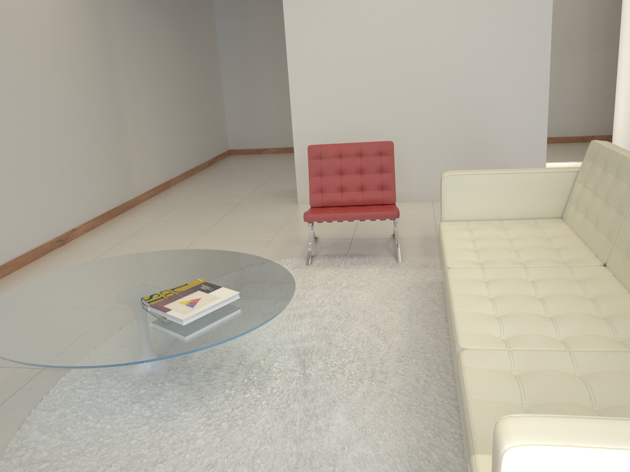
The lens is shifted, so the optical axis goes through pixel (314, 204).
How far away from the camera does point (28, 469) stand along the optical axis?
6.91ft

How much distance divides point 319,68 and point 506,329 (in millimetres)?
3887

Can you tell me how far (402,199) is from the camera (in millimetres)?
5622

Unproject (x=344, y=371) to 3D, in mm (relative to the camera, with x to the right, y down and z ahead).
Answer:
(141, 808, 2623)

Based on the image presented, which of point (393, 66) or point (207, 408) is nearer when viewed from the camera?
point (207, 408)

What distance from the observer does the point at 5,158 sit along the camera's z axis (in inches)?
169

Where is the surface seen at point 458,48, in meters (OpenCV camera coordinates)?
(1.36, -1.47, 5.16)

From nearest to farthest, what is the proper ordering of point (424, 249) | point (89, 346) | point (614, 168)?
point (89, 346), point (614, 168), point (424, 249)

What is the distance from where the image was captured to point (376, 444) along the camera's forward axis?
6.94 feet

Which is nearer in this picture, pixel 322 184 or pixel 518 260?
pixel 518 260

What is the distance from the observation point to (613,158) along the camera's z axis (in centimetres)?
277

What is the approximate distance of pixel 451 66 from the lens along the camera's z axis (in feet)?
17.1

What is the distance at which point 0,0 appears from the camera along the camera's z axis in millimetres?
4273

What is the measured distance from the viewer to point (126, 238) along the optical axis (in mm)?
5041

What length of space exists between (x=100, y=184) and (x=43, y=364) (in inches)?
148

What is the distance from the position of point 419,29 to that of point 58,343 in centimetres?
422

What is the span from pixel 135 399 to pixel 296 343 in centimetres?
85

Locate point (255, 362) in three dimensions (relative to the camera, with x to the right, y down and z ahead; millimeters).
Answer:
(-303, 804, 2750)

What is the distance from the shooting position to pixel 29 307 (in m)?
2.63

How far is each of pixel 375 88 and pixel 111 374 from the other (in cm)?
369

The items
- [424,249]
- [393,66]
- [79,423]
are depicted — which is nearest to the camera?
[79,423]

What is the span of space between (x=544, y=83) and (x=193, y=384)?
4204mm
